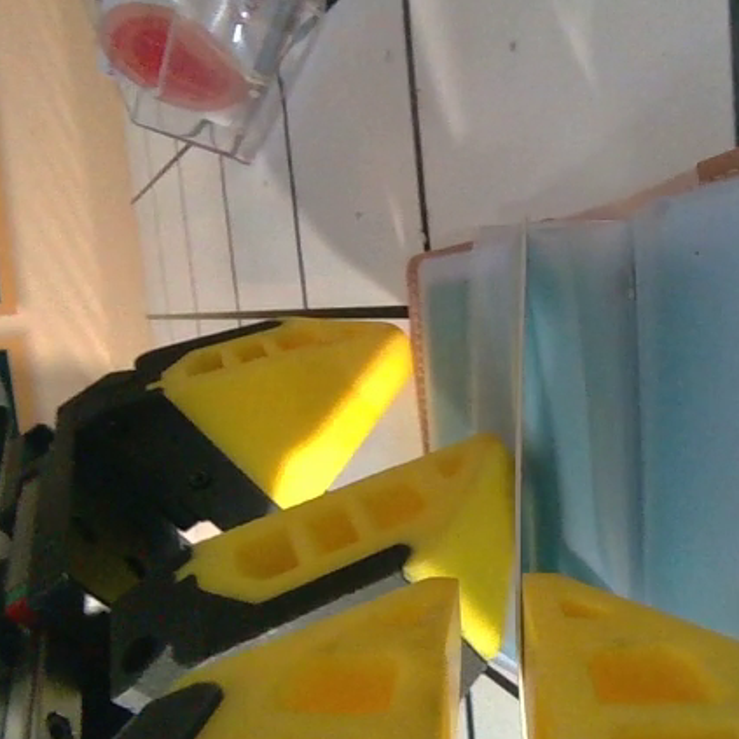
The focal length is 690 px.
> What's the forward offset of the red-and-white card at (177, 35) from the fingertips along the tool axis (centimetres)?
About 20.3 cm
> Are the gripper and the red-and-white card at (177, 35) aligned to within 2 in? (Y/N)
N
